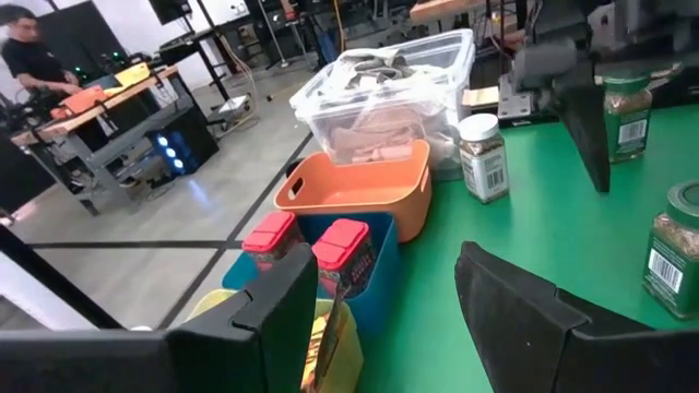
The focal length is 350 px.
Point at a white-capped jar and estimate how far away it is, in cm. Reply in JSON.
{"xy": [484, 159], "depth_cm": 42.8}
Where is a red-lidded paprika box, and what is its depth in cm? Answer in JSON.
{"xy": [275, 236], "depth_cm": 41.8}
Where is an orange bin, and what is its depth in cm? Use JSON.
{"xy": [382, 186], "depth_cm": 55.2}
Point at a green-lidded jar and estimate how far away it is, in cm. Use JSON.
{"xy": [671, 273], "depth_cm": 26.7}
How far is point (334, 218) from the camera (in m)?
0.440
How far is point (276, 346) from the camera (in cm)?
6.6
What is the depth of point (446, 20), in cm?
197.1
